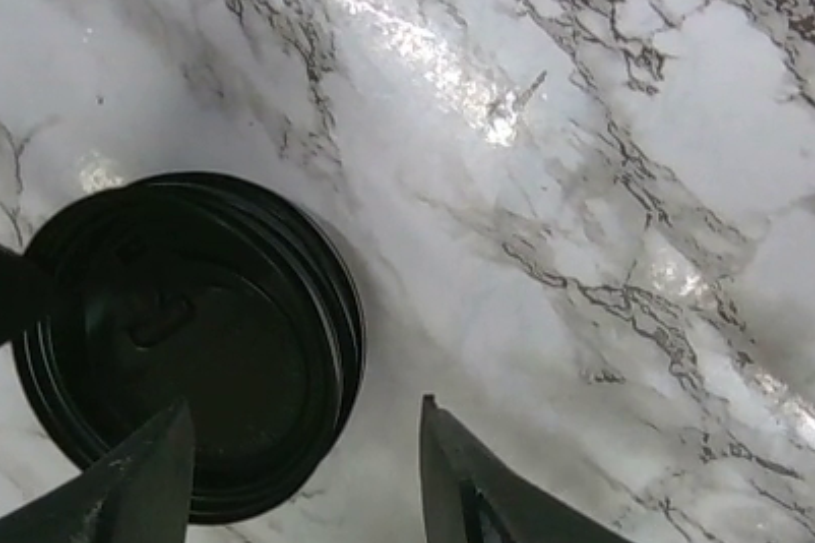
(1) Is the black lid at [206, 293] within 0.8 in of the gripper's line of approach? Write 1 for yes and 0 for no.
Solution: 0
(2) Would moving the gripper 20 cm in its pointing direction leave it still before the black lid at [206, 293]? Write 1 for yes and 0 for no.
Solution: 0
